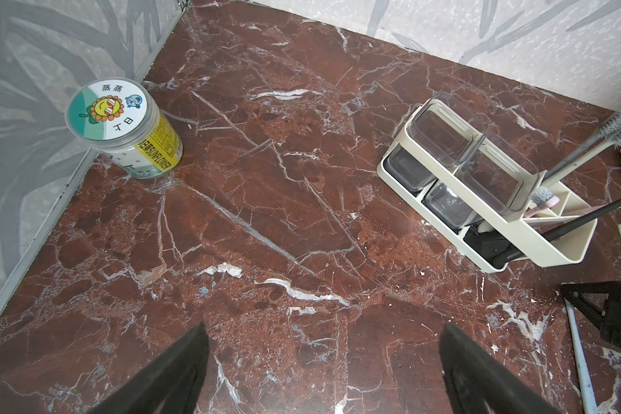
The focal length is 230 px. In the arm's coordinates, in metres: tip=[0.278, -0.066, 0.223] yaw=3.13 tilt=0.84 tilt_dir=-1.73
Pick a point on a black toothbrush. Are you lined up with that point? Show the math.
Black toothbrush: pixel (571, 226)
Where the gripper would land, going straight down: (296, 311)
Offset right in the picture: about 0.303 m
Offset up in the picture: about 0.086 m
Picture right, in the arm's axes = (cos(yaw), sin(yaw)) = (cos(3.13), sin(3.13)) = (-1.000, 0.012)
Picture up, in the arm's axes = (-sin(yaw), cos(yaw)) = (-0.012, -1.000)
Move = offset right * picture right + offset up * picture up = 0.303 * (-1.000, 0.012) + 0.086 * (-0.012, -1.000) = (-0.304, -0.082) m
Goal = tip + move = (0.278, -0.066) + (-0.304, -0.082) = (-0.026, -0.148) m
Distance to move = sqrt((-0.304)^2 + (-0.082)^2) = 0.315 m
Lined up (within 0.02 m)? 0.315 >= 0.02, so no
